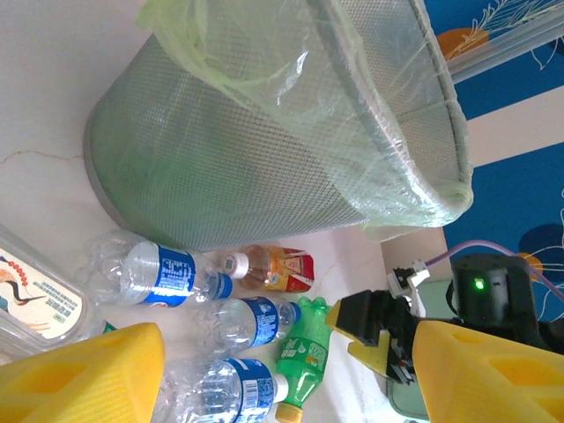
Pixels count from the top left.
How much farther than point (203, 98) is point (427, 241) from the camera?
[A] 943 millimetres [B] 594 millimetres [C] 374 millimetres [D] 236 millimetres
B
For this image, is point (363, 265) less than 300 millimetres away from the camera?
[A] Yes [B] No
B
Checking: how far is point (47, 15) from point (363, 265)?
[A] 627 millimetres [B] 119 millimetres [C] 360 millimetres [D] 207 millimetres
A
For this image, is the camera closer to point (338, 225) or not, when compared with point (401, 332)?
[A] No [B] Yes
B
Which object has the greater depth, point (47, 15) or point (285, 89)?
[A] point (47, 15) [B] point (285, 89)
A
